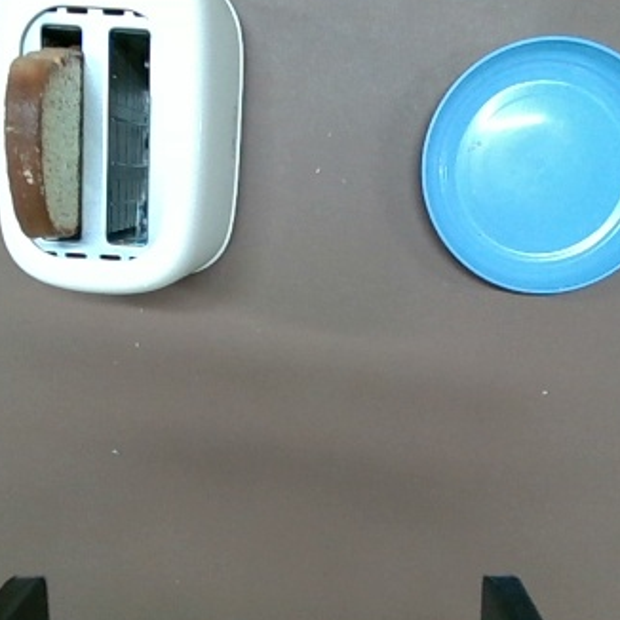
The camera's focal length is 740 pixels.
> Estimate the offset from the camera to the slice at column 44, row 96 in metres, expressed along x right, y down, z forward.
[-0.142, -0.115, 0.387]
